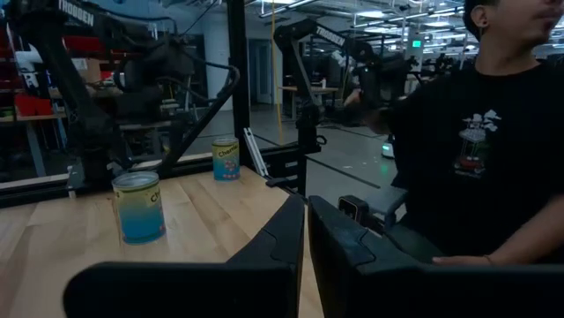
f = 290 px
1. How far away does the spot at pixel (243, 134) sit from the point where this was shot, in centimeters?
78.3
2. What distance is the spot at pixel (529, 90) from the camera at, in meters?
0.538
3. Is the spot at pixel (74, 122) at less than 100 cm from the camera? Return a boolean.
True
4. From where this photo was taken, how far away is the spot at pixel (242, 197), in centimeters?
61.3
